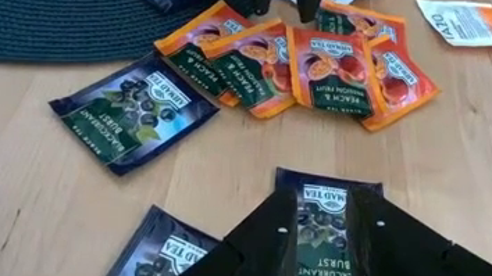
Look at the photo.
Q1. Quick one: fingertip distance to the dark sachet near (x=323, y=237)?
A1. 13.6 centimetres.

